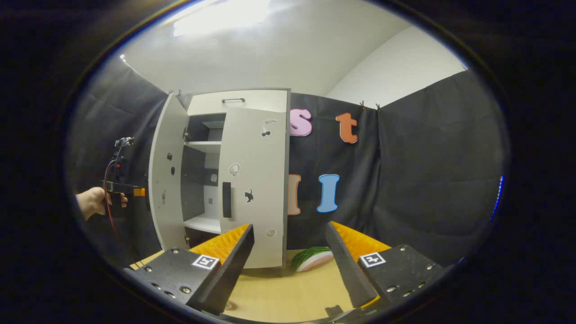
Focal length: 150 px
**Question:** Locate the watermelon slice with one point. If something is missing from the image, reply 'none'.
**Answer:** <312, 257>

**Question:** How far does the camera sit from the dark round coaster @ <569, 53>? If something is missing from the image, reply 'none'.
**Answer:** none

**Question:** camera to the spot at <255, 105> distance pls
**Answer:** 60cm.

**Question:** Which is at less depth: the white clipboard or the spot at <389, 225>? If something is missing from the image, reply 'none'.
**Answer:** none

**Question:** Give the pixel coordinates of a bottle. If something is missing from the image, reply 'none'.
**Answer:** none

